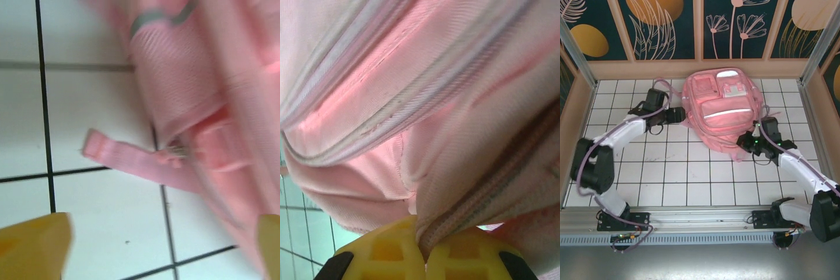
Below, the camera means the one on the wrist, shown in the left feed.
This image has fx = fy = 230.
What lateral offset do the fingertips have to make up to be aligned with the loose pink strap at pixel column 124, row 157? Tell me briefly.
Close to 3.7 cm to the left.

How far must you still advance to be level with the loose pink strap at pixel column 124, row 157? Tell me briefly.
12.3 cm from the fingertips.

